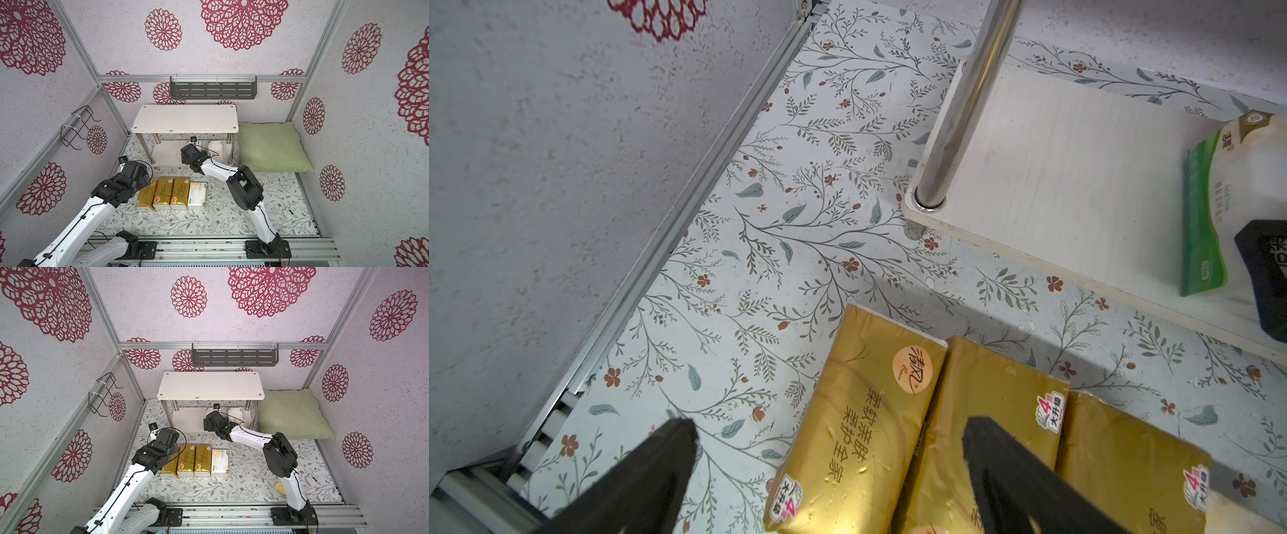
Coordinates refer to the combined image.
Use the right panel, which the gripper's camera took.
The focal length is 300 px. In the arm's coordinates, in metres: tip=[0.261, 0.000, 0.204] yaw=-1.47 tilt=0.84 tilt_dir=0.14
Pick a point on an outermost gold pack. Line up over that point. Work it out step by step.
Outermost gold pack: pixel (871, 398)
Where the gripper would land: (844, 407)
Gap right in the picture: about 0.018 m
Gap up in the picture: about 0.005 m
Picture right, in the arm's axes = (cos(yaw), sin(yaw)) = (cos(-1.47), sin(-1.47)) = (0.101, -0.995)
Picture up, in the arm's axes = (-sin(yaw), cos(yaw)) = (0.995, 0.101)
Move = gap right * picture right + gap up * picture up = 0.018 * (0.101, -0.995) + 0.005 * (0.995, 0.101) = (0.007, -0.017) m
Goal = tip + move = (0.261, 0.000) + (0.007, -0.017) = (0.268, -0.017) m
Length of the move = sqrt(0.007^2 + (-0.017)^2) = 0.018 m
Lined up to begin with (within 0.02 m)? 0.018 < 0.02, so yes
